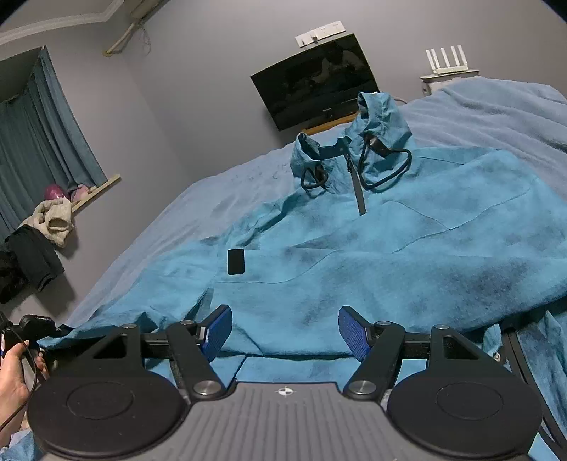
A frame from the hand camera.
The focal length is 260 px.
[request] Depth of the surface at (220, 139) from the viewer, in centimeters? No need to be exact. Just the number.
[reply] 230
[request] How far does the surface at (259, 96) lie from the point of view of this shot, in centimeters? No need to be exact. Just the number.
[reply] 199
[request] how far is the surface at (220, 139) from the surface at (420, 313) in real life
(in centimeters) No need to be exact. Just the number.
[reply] 241
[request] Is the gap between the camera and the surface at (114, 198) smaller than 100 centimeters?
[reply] No
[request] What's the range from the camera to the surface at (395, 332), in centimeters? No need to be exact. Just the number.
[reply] 9
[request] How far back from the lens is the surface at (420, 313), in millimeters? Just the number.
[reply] 280
